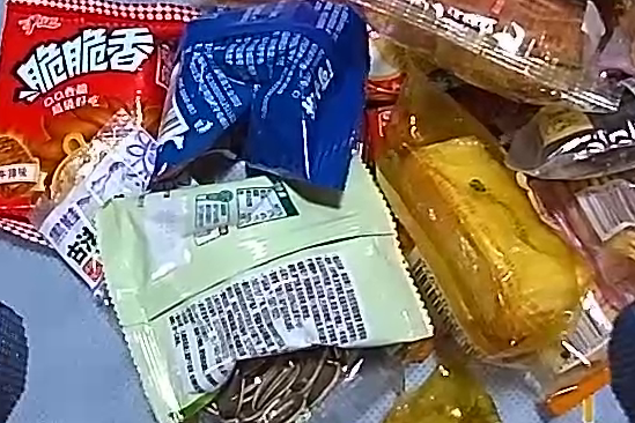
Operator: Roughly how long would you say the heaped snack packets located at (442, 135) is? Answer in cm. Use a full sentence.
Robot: The object referred to as the heaped snack packets located at (442, 135) is roughly 10.0 centimetres long.
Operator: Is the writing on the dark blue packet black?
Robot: No, the writing on the dark blue packet is white or pale.
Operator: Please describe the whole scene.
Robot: Various snack packets lie overlapping on a pale bluish-grey surface, including red, blue, light green, yellow and clear ones. Many have printed writing on them, some of it in Chinese. Dark, ribbed-looking shapes poke in at the left and right edges of the view.
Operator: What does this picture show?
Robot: It shows a pile of packaged snacks in colourful plastic wrappers on a pale surface.
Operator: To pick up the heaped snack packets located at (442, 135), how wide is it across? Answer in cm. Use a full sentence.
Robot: The heaped snack packets located at (442, 135) has a width of 4.1 centimetres.
